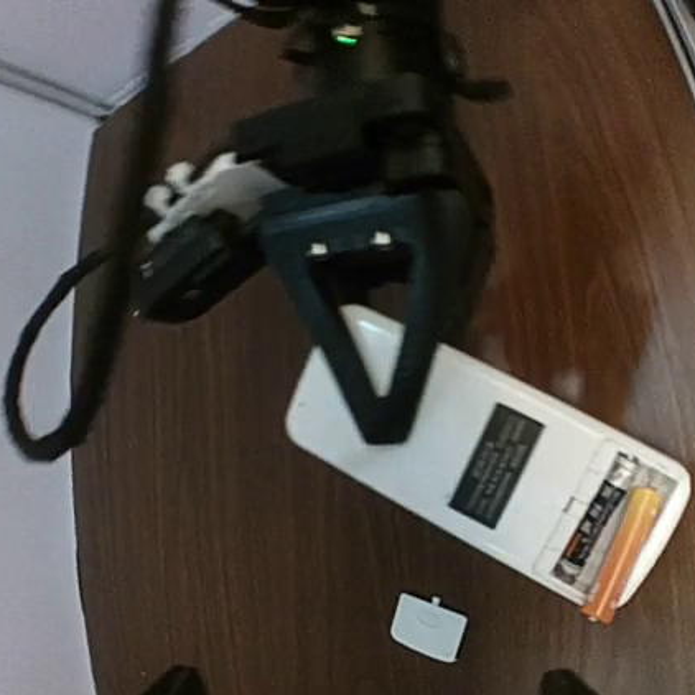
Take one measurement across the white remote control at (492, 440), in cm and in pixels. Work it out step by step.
Physical size ≈ 5.3 cm
Endpoints: (441, 529), (526, 384)
Size in the image = √((526 − 441)² + (529 − 384)²) = 168 px
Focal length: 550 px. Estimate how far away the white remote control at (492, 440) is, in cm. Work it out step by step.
Depth = focal length × physical size / size in the image = 550 × 5.3 / 168 = 17.4 cm
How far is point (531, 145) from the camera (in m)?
0.318
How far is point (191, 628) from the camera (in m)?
0.479
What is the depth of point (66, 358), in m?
0.650
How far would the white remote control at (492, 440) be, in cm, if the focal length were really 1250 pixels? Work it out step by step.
Depth = focal length × physical size / size in the image = 1250 × 5.3 / 168 = 39.4 cm
